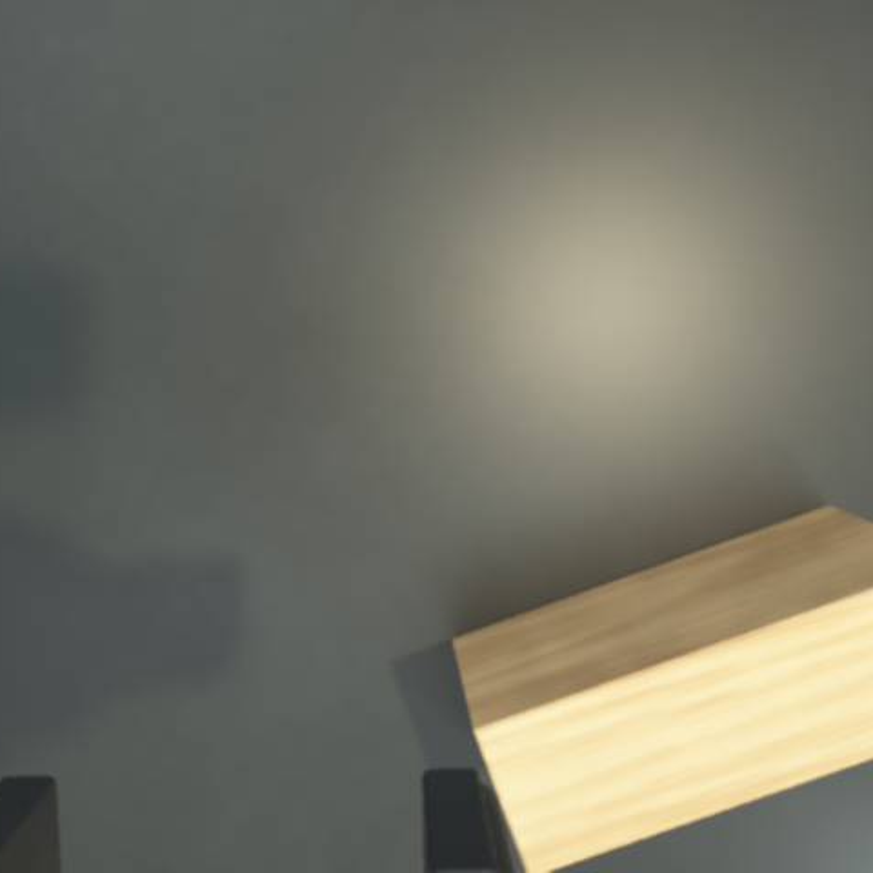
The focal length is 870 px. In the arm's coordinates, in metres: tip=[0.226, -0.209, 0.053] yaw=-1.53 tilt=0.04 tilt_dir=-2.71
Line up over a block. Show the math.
Block: pixel (721, 681)
Spot straight below the gripper: (319, 553)
Gap right in the image ~ 0.099 m
Gap up in the image ~ -0.016 m
Image right, in the arm's axes = (cos(yaw), sin(yaw)) = (cos(-1.53), sin(-1.53)) = (0.041, -0.999)
Image up, in the arm's axes = (-sin(yaw), cos(yaw)) = (0.999, 0.041)
Move = gap right * image right + gap up * image up = 0.099 * (0.041, -0.999) + (-0.016) * (0.999, 0.041) = (-0.012, -0.100) m
Goal = tip + move = (0.226, -0.209) + (-0.012, -0.100) = (0.214, -0.309) m
Distance to move = sqrt((-0.012)**2 + (-0.100)**2) = 0.101 m
Lined up before moving (within 0.02 m)? 0.101 >= 0.02, so no
